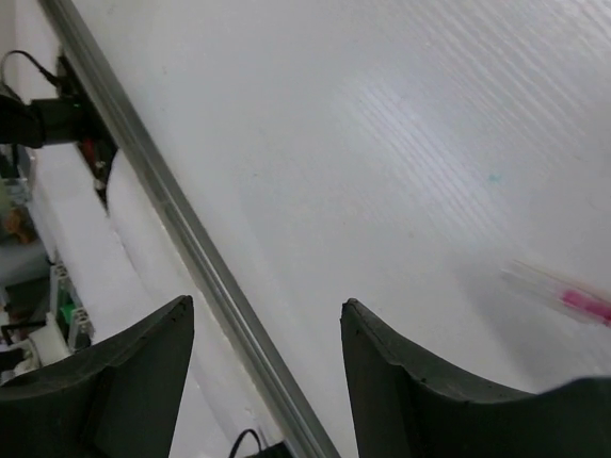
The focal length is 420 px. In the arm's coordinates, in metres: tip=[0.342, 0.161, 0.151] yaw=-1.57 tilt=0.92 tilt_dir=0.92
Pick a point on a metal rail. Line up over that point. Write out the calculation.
Metal rail: at (309, 444)
Spot straight below the gripper: (448, 227)
Error right in the picture ≈ -0.112 m
Error up in the picture ≈ -0.253 m
Picture right, in the arm's axes = (cos(yaw), sin(yaw)) = (cos(-1.57), sin(-1.57)) = (0.001, -1.000)
Picture up, in the arm's axes = (-sin(yaw), cos(yaw)) = (1.000, 0.001)
Move = error right × picture right + error up × picture up = -0.112 × (0.001, -1.000) + (-0.253) × (1.000, 0.001) = (-0.253, 0.112) m
Goal = tip + move = (0.342, 0.161) + (-0.253, 0.112) = (0.089, 0.273) m
Length of the move = √((-0.253)² + 0.112²) = 0.277 m
Lined up to begin with (within 0.02 m)? 0.277 ≥ 0.02, so no
